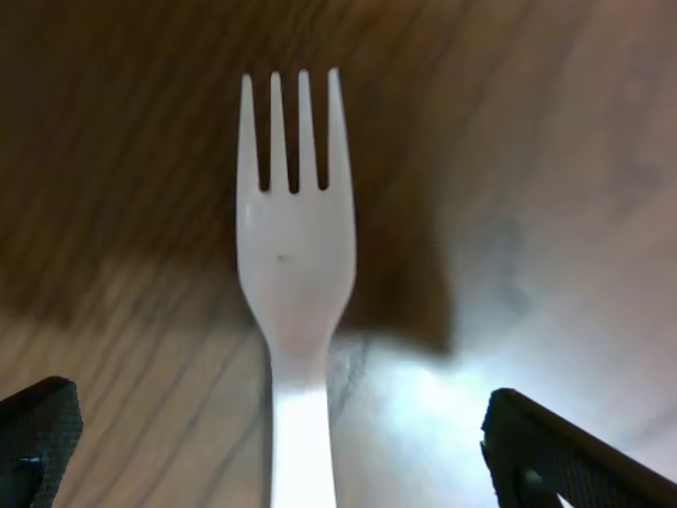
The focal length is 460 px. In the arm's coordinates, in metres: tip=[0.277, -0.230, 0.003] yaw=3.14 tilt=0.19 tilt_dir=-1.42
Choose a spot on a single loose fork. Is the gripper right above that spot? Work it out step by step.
Single loose fork: at (298, 268)
Spot straight below the gripper: (279, 382)
Offset right in the image ≈ 0.004 m
Offset up in the image ≈ 0.029 m
Image right, in the arm's axes = (cos(yaw), sin(yaw)) = (cos(3.14), sin(3.14)) = (-1.000, 0.002)
Image up, in the arm's axes = (-sin(yaw), cos(yaw)) = (-0.002, -1.000)
Move = offset right × image right + offset up × image up = 0.004 × (-1.000, 0.002) + 0.029 × (-0.002, -1.000) = (-0.004, -0.029) m
New position = tip + move = (0.277, -0.230) + (-0.004, -0.029) = (0.273, -0.259) m
Length of the move = √((-0.004)² + (-0.029)²) = 0.029 m
Lined up (within 0.02 m)? 0.029 ≥ 0.02, so no
